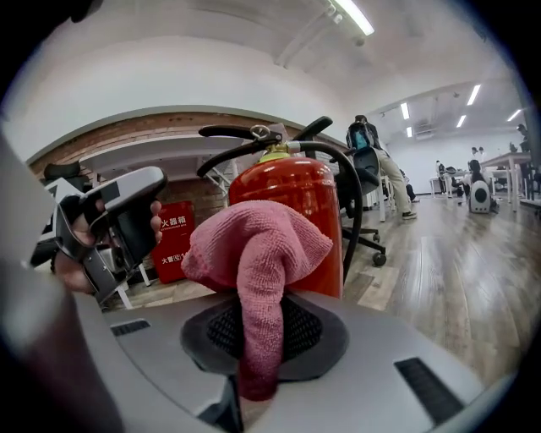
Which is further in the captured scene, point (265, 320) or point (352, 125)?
point (352, 125)

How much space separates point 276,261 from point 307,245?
0.028m

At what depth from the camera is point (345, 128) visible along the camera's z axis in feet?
6.582

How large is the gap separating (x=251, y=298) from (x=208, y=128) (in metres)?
0.192

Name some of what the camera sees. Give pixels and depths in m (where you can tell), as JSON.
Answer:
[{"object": "cloth", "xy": [255, 254], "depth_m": 0.073}, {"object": "fire extinguisher", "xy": [318, 196]}]

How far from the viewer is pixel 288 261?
76 millimetres

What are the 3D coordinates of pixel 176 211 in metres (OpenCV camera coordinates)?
(-0.606, -0.060, 0.729)

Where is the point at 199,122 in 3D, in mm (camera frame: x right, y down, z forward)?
(-642, -912, 931)

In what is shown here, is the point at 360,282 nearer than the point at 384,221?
Yes

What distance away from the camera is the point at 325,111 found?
67.43 inches

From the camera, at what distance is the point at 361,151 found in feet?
4.092

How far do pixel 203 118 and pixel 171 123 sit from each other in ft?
0.987

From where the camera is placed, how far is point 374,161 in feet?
3.708

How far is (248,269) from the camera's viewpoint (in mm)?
74

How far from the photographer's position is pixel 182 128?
859 mm

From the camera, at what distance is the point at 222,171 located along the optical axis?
2.938ft

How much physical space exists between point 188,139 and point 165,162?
0.213m

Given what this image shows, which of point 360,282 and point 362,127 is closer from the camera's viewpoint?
point 360,282
